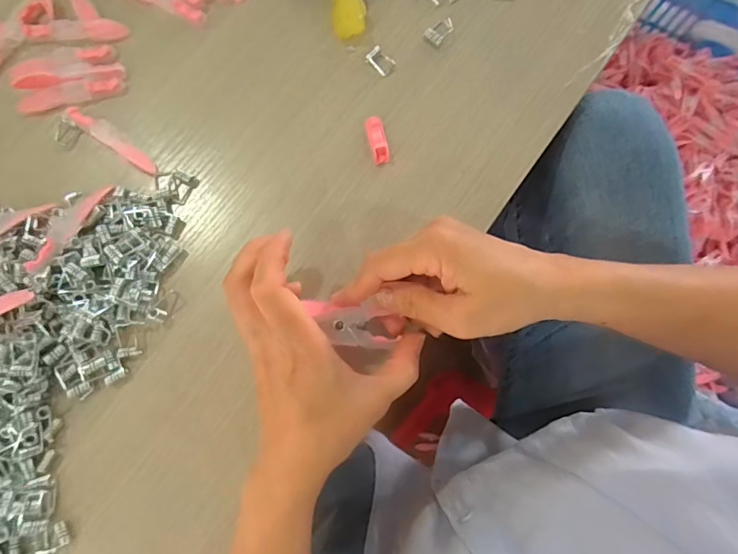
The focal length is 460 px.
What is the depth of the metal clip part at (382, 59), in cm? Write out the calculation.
Edge pixels: (369, 50), (391, 72)
Real size ≈ 2.4 cm
Size in pixels = √((391 - 369)² + (72 - 50)²) = 31 px
Distance from the camera = focal length × real size / size in pixels = 460 × 2.4 / 31 = 35.6 cm
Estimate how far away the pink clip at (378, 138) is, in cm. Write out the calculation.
Edge pixels: (371, 116), (383, 165)
Real size ≈ 3.6 cm
Size in pixels = √((383 - 371)² + (165 - 116)²) = 50 px
Distance from the camera = focal length × real size / size in pixels = 460 × 3.6 / 50 = 33.1 cm
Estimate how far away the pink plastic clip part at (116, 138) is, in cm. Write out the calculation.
Edge pixels: (66, 109), (158, 171)
Real size ≈ 8.1 cm
Size in pixels = √((158 - 66)² + (171 - 109)²) = 111 px
Distance from the camera = focal length × real size / size in pixels = 460 × 8.1 / 111 = 33.6 cm
